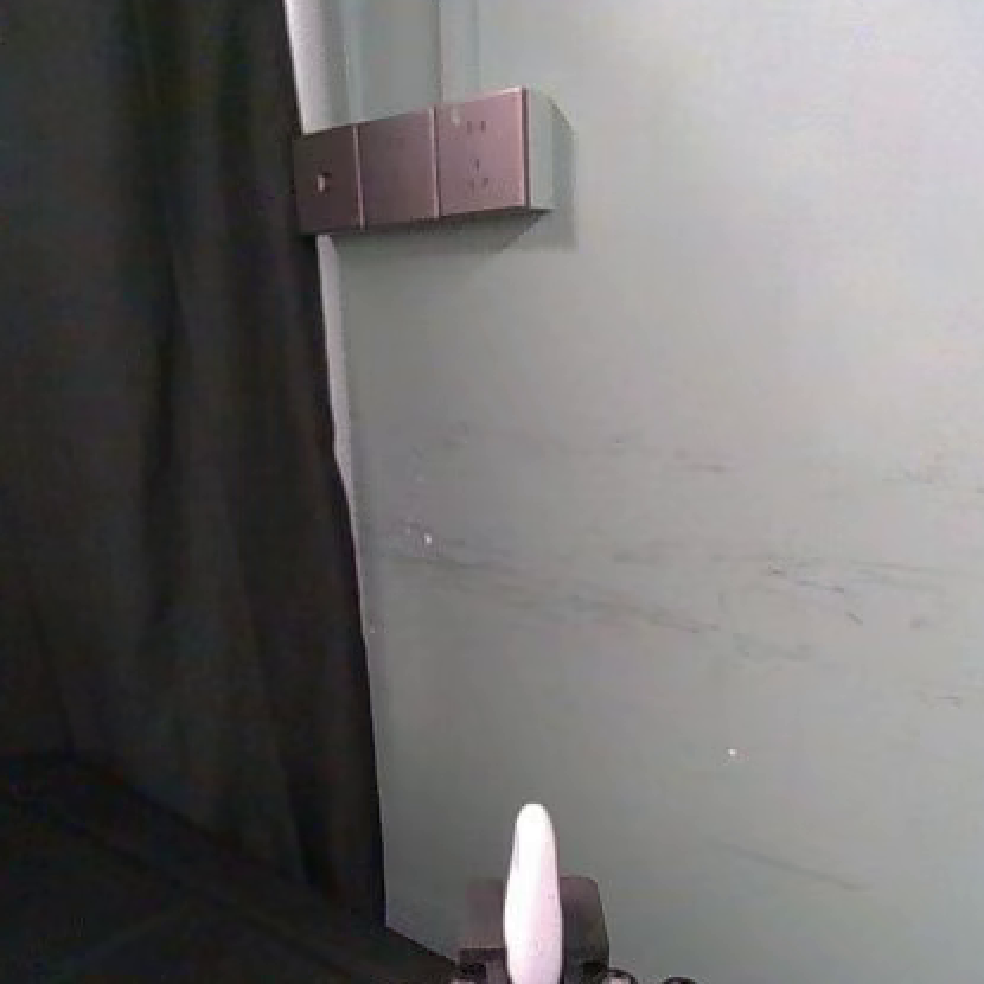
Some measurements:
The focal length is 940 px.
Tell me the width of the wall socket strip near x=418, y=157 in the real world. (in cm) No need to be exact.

I'd say 9 cm.

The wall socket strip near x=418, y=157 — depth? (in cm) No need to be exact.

It's roughly 78 cm from the lens.

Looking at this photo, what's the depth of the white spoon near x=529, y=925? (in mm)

141 mm or so.

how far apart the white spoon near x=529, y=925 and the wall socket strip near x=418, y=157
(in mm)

Just about 750 mm.

